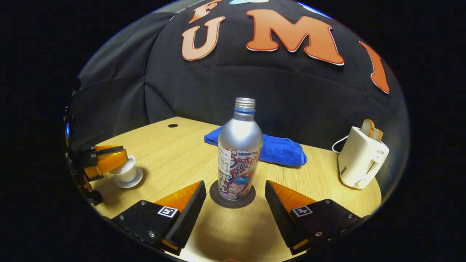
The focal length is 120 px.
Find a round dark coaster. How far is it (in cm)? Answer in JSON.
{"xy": [233, 203], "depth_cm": 14.6}
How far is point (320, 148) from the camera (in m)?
0.31
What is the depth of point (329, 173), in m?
0.20
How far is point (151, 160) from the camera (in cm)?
23.6
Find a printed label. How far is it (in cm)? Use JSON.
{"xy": [239, 149], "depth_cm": 10.9}
